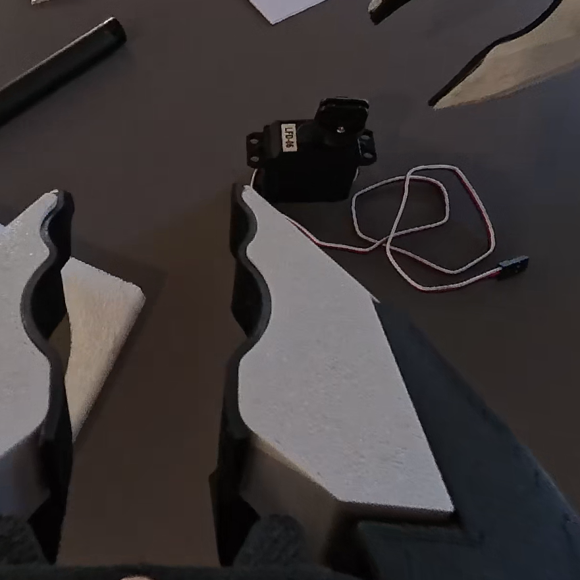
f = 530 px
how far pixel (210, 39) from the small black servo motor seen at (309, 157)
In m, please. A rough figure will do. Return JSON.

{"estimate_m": 0.13}

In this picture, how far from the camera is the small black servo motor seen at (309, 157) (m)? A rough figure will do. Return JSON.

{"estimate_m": 0.23}

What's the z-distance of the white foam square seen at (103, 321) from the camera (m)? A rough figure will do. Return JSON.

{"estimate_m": 0.22}

